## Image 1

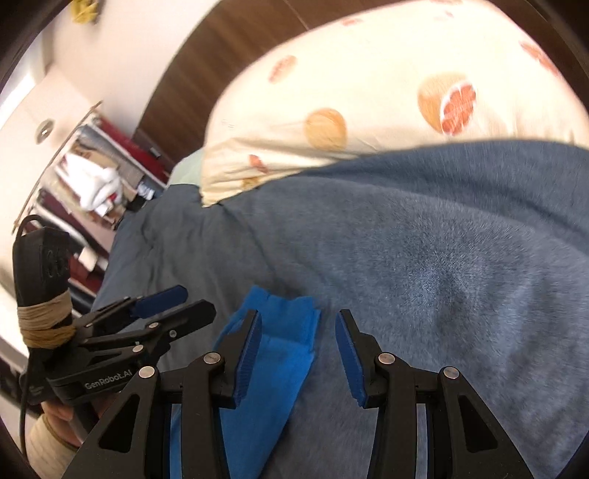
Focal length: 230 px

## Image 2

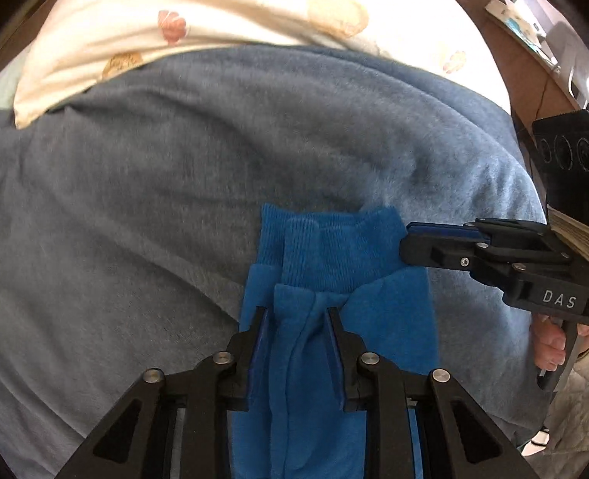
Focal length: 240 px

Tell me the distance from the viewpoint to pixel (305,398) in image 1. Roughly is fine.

15 cm

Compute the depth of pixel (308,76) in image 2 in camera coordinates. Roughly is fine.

14 cm

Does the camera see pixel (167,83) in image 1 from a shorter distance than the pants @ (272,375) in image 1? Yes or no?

no

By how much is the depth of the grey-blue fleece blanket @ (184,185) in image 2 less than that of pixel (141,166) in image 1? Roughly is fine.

96 cm

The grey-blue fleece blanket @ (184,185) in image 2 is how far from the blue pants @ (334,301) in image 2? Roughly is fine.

11 cm

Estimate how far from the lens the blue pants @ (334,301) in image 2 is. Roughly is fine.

12 cm

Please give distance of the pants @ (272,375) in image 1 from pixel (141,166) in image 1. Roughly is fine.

146 cm

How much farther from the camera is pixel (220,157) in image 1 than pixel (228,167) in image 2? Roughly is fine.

21 cm

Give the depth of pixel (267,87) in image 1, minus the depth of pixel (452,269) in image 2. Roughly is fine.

14 cm

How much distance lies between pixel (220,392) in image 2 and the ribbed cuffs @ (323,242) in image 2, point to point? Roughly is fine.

9 cm

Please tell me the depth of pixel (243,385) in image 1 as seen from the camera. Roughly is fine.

7 cm

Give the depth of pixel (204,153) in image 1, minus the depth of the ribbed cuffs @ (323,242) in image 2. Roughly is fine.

27 cm

